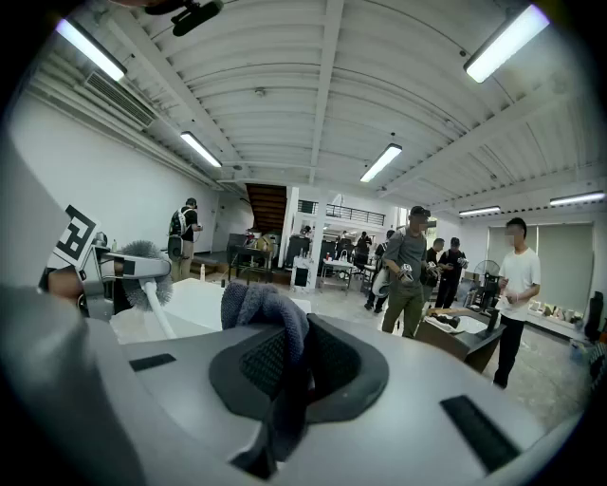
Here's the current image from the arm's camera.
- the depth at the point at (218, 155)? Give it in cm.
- That's 265.5 cm.
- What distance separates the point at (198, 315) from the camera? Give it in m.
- It's about 0.841 m away.
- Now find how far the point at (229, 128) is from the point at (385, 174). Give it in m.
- 3.318 m or so.
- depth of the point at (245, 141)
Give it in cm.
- It's about 232.1 cm away.
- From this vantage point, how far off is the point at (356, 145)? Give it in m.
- Estimated at 2.129 m.
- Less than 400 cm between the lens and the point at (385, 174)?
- yes
